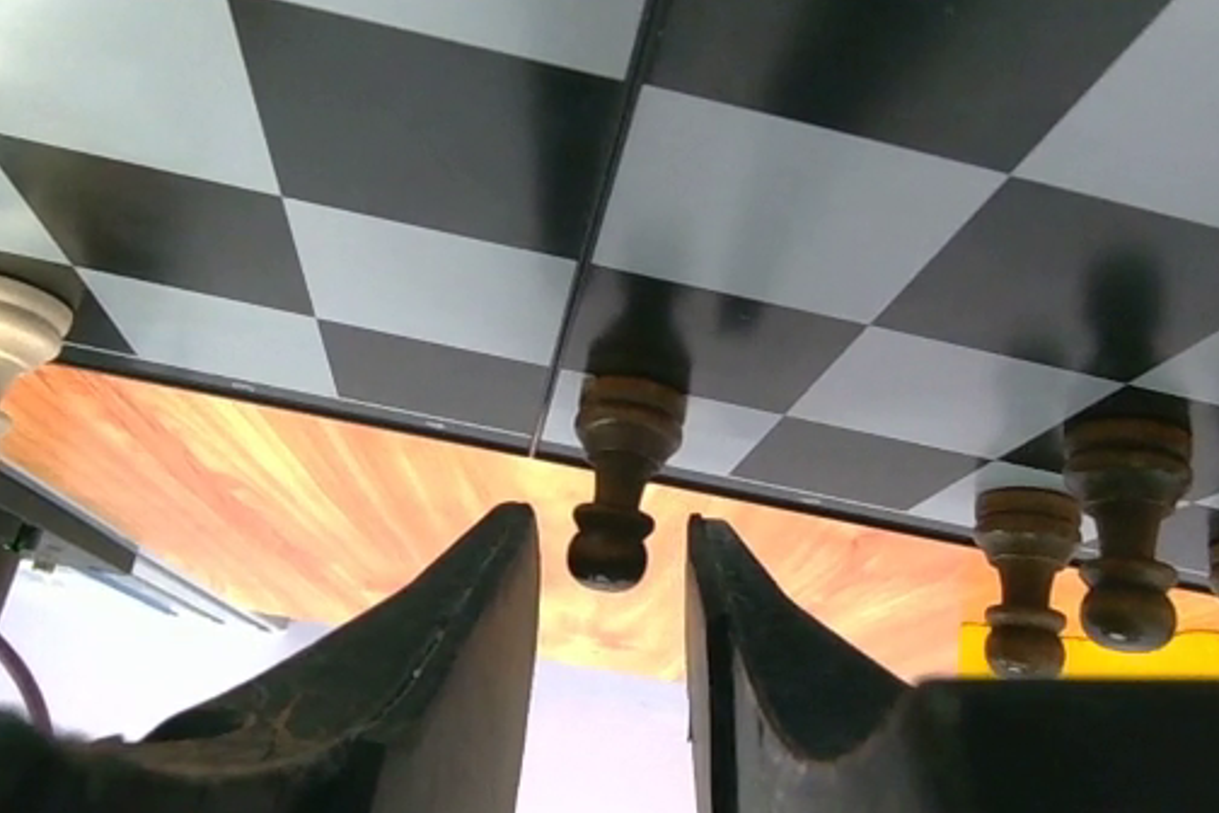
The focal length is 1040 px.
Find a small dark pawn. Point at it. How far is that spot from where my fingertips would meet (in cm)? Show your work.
Where the fingertips would meet: pixel (605, 529), depth ≈ 14.9 cm
Small dark pawn: pixel (632, 410), depth ≈ 13.9 cm
Forward = object depth - fingertip depth = 13.9 - 14.9 = -1.0 cm
Right of the fingertips ≈ 0.4 cm
Down from the fingertips ≈ -1.7 cm
Total distance = √(forward² + right² + down²) = √((-1.0)² + 0.4² + (-1.7)²) = 2.0 cm
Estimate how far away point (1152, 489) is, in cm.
12.6
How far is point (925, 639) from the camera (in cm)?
36.4
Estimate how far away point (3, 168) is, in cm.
11.2
